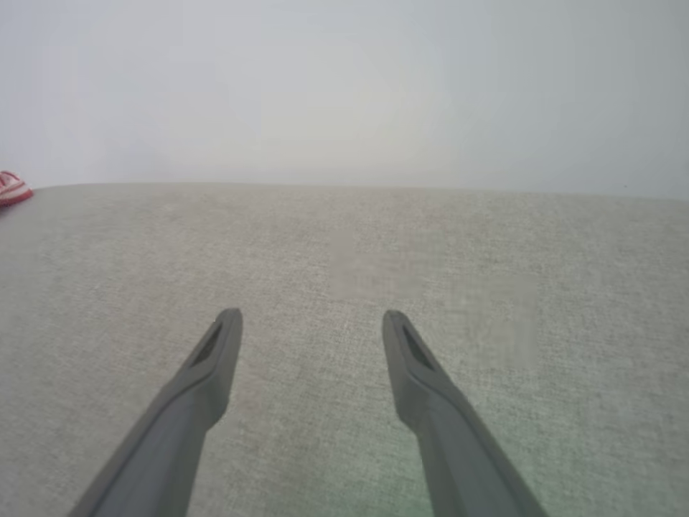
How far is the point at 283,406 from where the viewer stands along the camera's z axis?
0.152m

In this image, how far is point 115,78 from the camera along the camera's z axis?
48.0 centimetres

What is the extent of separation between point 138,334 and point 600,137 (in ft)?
1.527

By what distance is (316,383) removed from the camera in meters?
0.159

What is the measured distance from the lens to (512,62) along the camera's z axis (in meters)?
0.370

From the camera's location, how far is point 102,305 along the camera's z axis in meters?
0.214

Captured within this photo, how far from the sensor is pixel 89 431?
0.151 meters

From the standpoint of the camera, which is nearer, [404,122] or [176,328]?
[176,328]

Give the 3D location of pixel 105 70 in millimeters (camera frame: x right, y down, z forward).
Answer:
(-347, -274, 475)

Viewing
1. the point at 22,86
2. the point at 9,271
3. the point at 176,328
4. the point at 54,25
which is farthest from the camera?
the point at 22,86

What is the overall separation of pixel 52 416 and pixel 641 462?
0.247m

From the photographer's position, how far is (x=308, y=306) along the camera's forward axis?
0.642 feet

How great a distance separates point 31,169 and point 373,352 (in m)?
0.833

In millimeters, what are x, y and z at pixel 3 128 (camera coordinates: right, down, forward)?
(-647, -250, 593)

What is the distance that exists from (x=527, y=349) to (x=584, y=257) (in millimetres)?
83

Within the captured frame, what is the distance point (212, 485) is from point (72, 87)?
0.640 m

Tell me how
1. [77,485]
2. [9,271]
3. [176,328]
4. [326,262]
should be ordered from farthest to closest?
[9,271]
[326,262]
[176,328]
[77,485]

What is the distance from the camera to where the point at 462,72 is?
38.4 centimetres

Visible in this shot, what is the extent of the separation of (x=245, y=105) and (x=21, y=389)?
1.320 feet

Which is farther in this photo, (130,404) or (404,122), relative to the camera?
(404,122)

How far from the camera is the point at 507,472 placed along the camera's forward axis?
0.062 metres

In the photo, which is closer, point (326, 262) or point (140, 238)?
point (326, 262)

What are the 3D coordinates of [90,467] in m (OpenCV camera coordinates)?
(-0.109, 0.090, 0.139)
